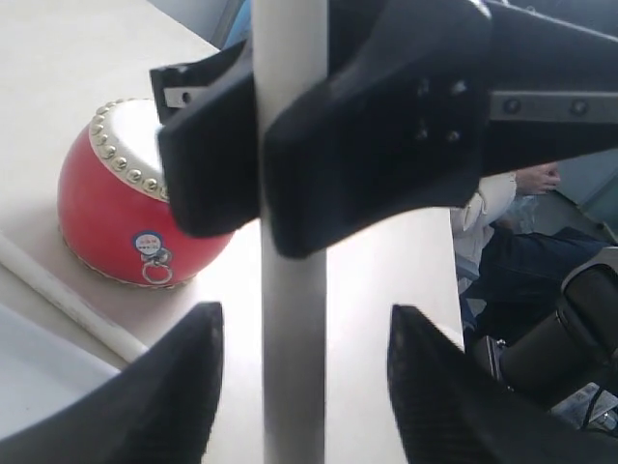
[INFO] red drum (x, y): <111, 213>
